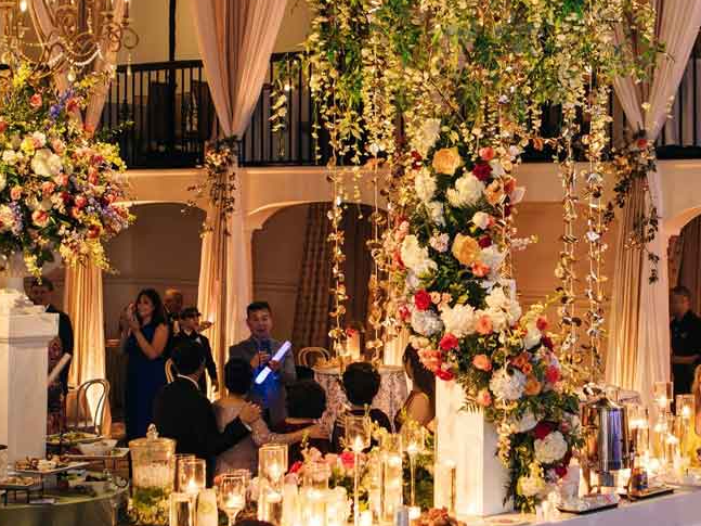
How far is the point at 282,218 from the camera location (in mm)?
16903

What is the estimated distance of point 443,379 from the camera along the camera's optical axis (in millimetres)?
5798

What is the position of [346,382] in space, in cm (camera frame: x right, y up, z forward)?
(-2, -52, 685)

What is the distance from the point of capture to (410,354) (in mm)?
7829

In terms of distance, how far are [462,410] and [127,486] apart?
2.23m

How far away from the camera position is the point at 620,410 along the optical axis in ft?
20.3

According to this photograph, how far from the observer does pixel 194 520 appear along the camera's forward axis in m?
5.00

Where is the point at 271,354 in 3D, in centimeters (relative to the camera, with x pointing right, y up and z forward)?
(-49, -56, 974)

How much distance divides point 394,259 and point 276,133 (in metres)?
8.88

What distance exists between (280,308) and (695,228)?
16.1 feet

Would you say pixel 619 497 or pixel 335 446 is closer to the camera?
pixel 619 497

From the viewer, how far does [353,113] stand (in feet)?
19.7

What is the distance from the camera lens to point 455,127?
226 inches

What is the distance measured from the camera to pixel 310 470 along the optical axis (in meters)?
5.30

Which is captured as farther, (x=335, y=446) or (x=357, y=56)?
(x=335, y=446)

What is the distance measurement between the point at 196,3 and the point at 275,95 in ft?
21.1

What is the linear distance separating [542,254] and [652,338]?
13.6 feet

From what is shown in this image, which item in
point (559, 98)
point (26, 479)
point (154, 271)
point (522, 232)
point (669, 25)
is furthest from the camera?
point (154, 271)

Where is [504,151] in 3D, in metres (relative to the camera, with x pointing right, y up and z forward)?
(0.56, 0.40, 5.68)

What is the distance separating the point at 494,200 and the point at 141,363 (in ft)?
19.5

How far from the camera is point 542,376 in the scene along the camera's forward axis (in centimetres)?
573

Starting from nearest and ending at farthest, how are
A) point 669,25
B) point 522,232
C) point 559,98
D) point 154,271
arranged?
point 559,98 → point 669,25 → point 522,232 → point 154,271

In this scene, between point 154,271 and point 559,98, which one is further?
point 154,271
